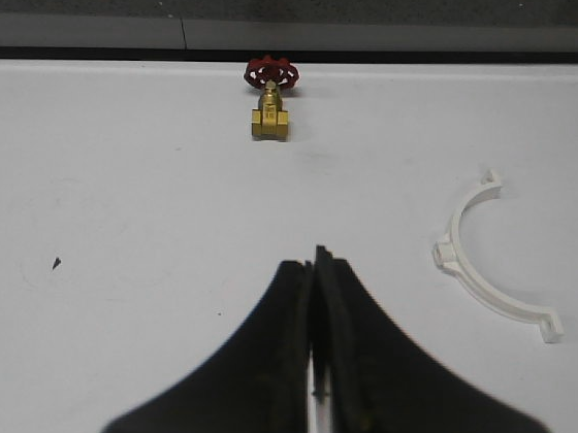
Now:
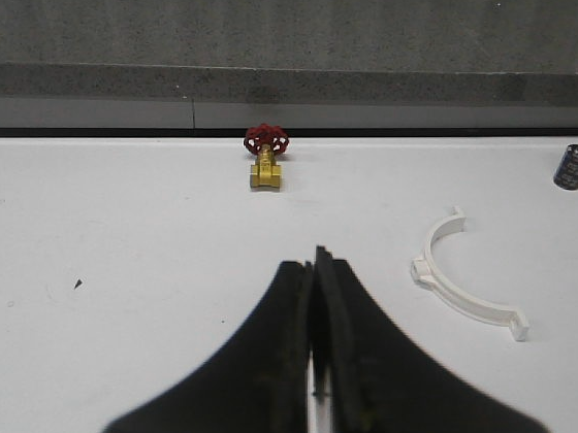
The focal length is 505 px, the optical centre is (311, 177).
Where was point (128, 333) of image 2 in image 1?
[114, 329]
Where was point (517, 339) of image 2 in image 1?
[547, 341]
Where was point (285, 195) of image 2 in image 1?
[293, 146]
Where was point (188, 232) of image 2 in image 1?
[180, 196]
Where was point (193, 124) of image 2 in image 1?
[184, 43]
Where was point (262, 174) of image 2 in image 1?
[266, 122]
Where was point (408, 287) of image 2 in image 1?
[429, 271]
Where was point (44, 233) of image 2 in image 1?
[15, 194]
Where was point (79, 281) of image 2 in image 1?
[58, 260]
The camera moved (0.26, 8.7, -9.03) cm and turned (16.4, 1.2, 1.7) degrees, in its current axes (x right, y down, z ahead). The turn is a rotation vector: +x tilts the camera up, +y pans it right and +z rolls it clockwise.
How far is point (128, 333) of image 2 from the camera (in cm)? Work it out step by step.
Same point in image 1: (114, 329)
Lens distortion: small
Without the rotation = (114, 329) rotated by (-16.4, -1.2, -1.7) degrees = (79, 517)
Shift in y = 517 − 333 = 184 px
Pixels from centre = 517 − 177 = 340 px
Depth = (focal length × move down − pixels from centre × move ahead) / shift = (505 × 8.7 − 340 × (-9.03)) / 184 = (4393.5 − (-3070.2)) / 184 = 7463.7 / 184 = 40.6 cm
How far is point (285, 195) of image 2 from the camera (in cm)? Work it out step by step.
Same point in image 1: (293, 146)
Lens distortion: small
Without the rotation = (293, 146) rotated by (-16.4, -1.2, -1.7) degrees = (283, 293)
Shift in y = 293 − 195 = 98 px
Pixels from centre = 293 − 177 = 116 px
Depth = (focal length × move down − pixels from centre × move ahead) / shift = (505 × 8.7 − 116 × (-9.03)) / 98 = (4393.5 − (-1047.48)) / 98 = 5440.98 / 98 = 55.5 cm
